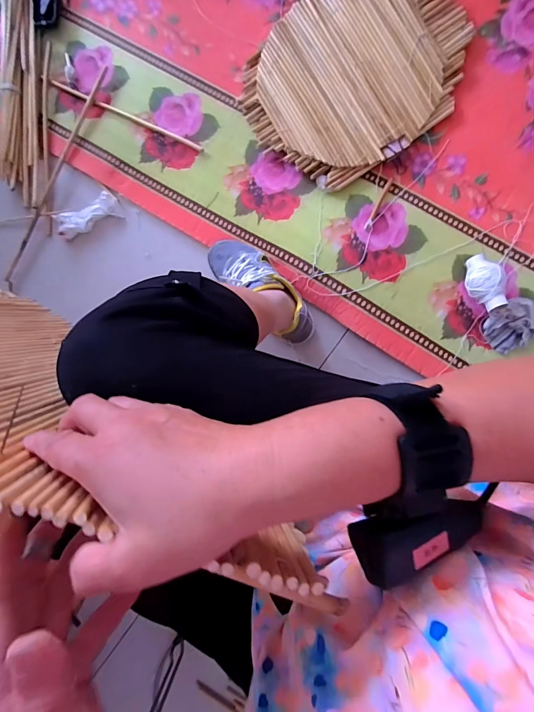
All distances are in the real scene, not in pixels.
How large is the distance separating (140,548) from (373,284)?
61.0 cm

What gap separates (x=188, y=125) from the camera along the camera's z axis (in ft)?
2.423

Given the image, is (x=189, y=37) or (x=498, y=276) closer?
(x=498, y=276)

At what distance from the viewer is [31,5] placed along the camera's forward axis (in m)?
0.761

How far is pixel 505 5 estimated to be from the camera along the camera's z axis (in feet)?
2.175

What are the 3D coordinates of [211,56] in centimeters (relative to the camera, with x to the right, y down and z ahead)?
(-11.2, -60.6, 73.2)

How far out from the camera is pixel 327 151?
2.228ft

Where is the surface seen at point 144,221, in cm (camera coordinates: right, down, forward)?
(-25.5, -28.0, 75.3)

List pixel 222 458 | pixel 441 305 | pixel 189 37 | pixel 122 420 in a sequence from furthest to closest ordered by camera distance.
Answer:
pixel 189 37
pixel 441 305
pixel 122 420
pixel 222 458

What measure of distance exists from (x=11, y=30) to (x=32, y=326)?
0.725 meters

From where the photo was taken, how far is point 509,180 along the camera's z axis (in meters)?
0.661

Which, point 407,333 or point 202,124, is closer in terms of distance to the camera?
point 407,333

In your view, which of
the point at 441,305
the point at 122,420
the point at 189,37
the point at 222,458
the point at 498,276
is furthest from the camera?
the point at 189,37

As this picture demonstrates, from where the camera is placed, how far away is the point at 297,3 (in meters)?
0.690

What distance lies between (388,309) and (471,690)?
59.0 cm

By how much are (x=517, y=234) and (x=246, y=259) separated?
501 millimetres

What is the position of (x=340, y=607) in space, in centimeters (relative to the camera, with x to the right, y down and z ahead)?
(4.4, 15.1, 21.7)

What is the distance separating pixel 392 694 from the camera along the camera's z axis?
0.170 m

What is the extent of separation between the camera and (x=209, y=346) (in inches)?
11.91

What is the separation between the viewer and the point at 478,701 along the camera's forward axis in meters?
0.143

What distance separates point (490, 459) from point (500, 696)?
3.59 inches

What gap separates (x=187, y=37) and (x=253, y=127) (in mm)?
243
